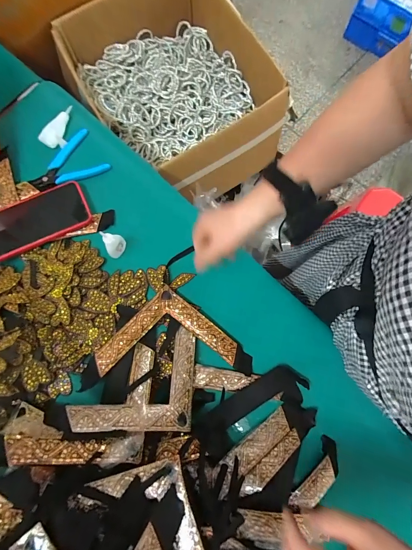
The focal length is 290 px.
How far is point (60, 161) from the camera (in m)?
0.483
